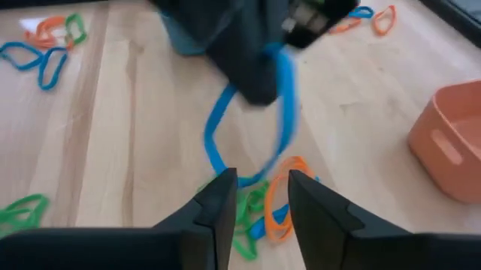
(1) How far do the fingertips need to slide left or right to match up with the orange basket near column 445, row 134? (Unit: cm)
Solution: 16.2 cm right
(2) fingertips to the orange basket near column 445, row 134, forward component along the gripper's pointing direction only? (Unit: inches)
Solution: Approx. 3.8 in
